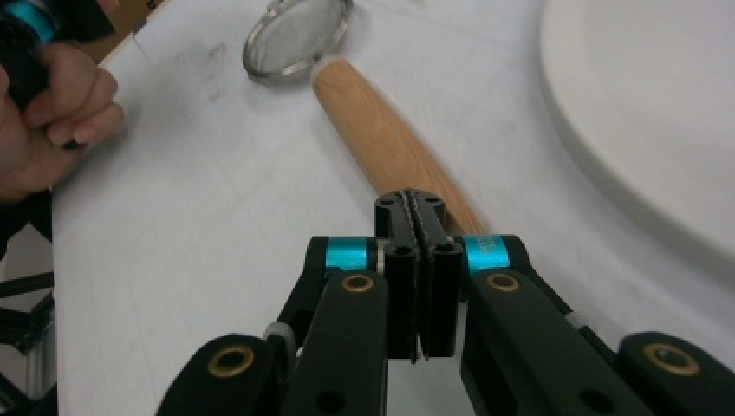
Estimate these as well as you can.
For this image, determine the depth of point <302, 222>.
~6.2 in
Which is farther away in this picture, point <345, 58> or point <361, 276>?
Point <345, 58>
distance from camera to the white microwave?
I don't see the white microwave anywhere in the frame.
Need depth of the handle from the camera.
~5.4 in
